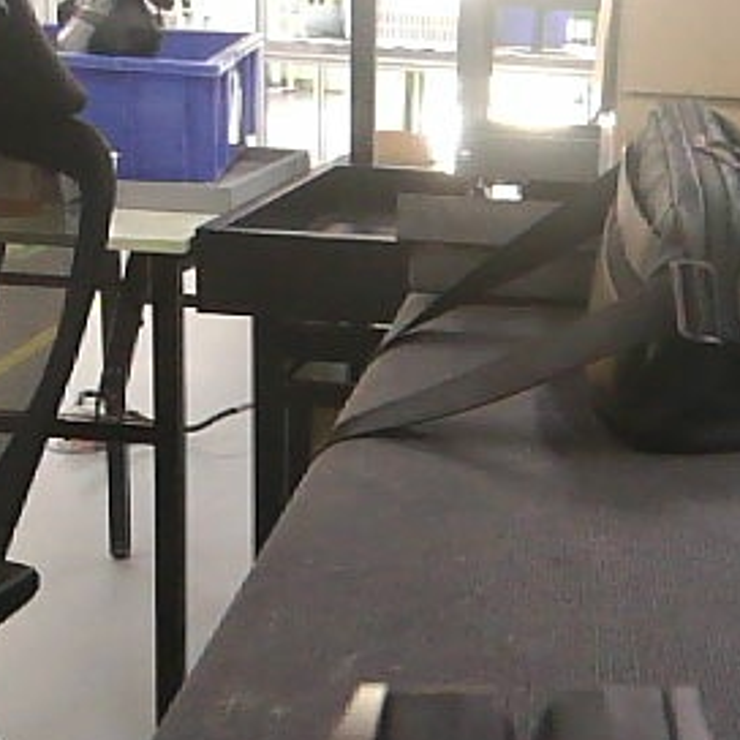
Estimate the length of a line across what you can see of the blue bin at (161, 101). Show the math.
True size ≈ 15.5 cm
Edge pixels: (161, 50), (161, 178)
Apparent size = 178 − 50 = 128 px
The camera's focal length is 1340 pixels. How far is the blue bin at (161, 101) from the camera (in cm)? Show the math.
Depth = focal length × true size ÷ apparent size = 1340 × 15.5 ÷ 128 = 162.3 cm
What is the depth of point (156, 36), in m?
1.67
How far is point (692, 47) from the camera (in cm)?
99.0
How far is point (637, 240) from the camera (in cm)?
75.0
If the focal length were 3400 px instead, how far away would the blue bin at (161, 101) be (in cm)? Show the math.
Depth = focal length × true size ÷ apparent size = 3400 × 15.5 ÷ 128 = 411.7 cm
